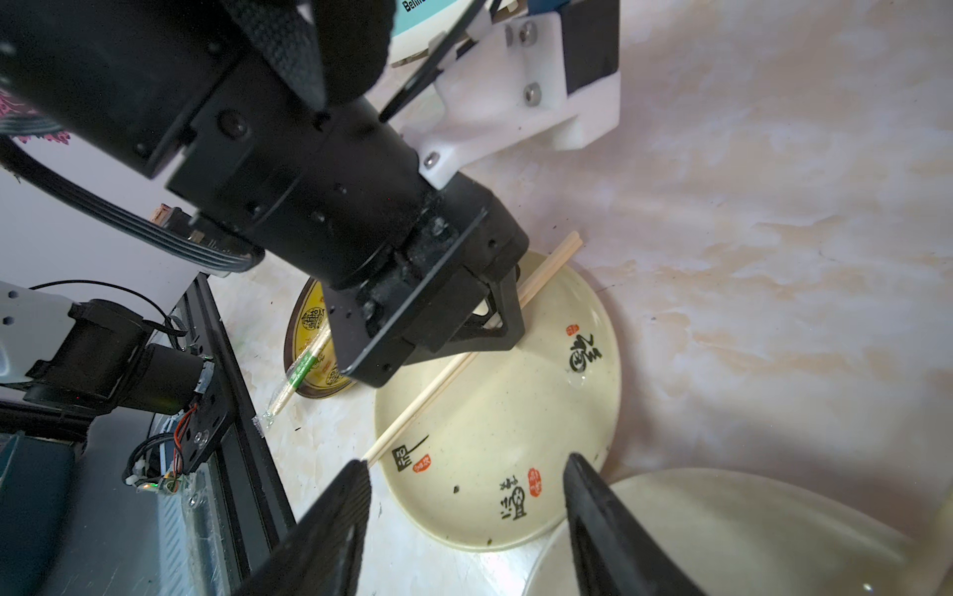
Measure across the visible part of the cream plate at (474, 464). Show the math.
Actual size ≈ 12.5 cm
Opposite edges: (427, 532), (615, 337)
Apparent size = √((615 - 427)² + (532 - 337)²) = 271 px
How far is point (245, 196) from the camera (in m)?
0.086
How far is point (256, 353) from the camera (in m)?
0.374
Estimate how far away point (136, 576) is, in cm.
30.5
